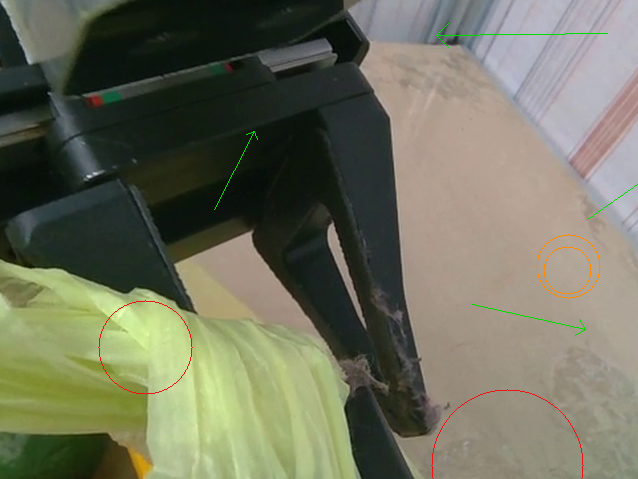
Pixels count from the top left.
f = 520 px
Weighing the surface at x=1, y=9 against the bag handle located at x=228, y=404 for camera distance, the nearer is the bag handle located at x=228, y=404.
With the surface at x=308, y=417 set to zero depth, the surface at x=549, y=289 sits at thirty-eight centimetres.
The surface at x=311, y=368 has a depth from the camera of seven centimetres.
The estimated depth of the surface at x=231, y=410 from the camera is six centimetres.
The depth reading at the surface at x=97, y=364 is seven centimetres.
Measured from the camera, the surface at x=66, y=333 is seven centimetres away.
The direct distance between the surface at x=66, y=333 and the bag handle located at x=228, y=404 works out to two centimetres.
